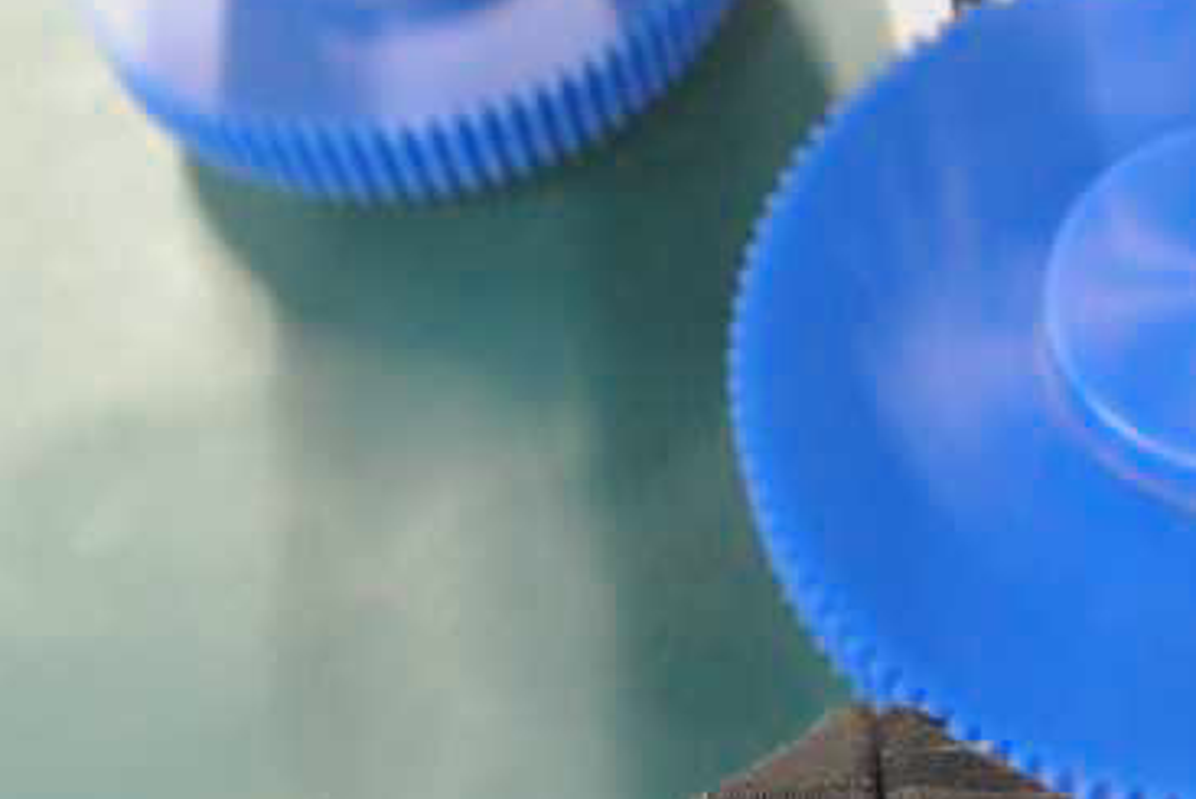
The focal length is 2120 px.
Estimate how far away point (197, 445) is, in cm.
36.0
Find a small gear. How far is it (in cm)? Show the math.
Location: (330, 50)
Edge pixels: (109, 53), (695, 53)
Apparent span = 695 − 109 = 586 px
True span ≈ 10.2 cm
Distance = focal length × true span / apparent span = 2120 × 10.2 / 586 = 36.9 cm
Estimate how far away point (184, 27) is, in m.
0.369
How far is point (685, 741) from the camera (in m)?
0.329
